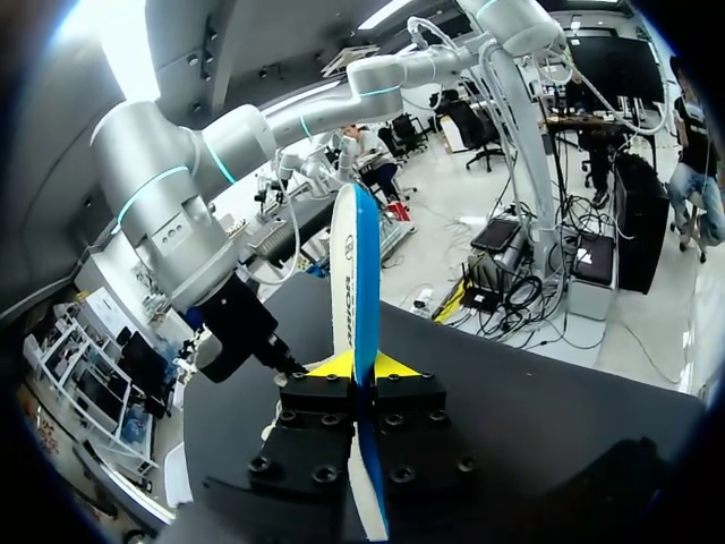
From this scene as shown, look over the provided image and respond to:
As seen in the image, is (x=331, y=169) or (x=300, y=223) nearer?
(x=300, y=223)

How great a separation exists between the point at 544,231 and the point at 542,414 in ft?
3.13

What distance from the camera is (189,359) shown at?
1.22 metres

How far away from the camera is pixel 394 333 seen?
1.363 feet

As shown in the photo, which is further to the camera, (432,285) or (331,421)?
(432,285)

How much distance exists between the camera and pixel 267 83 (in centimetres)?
339.3

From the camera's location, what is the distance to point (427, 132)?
510.2 centimetres

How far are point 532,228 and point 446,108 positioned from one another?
219.7 cm

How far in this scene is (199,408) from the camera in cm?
49.6

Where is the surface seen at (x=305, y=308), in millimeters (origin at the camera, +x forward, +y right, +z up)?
(639, -163, -116)

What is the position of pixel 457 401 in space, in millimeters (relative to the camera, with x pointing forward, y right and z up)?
(263, 122, -179)

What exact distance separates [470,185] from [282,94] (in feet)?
13.48

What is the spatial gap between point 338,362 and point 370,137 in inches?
111.98

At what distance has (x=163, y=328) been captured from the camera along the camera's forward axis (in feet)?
8.82

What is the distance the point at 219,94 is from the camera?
258.4cm

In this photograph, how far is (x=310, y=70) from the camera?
3.72 m

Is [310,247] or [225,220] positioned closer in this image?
[310,247]
